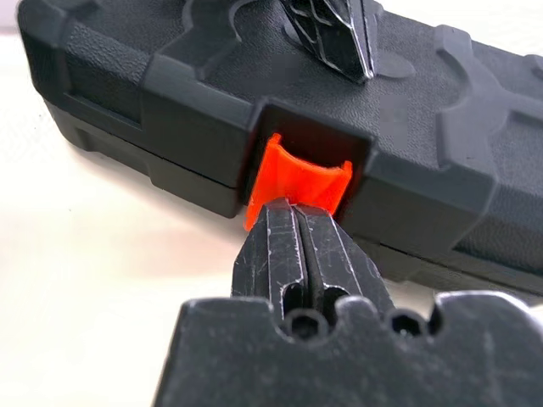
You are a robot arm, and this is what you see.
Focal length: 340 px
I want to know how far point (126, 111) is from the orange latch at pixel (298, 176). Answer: ~0.065 m.
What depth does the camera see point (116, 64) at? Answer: ~0.104 m.
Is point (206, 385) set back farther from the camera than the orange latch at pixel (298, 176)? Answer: No.
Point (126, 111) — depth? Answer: ~0.114 m.
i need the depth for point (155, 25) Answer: ~0.114 m.
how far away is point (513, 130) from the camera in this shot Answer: ~0.119 m.
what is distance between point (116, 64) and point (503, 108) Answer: ~0.139 m.
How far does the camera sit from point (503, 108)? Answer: ~0.127 m.
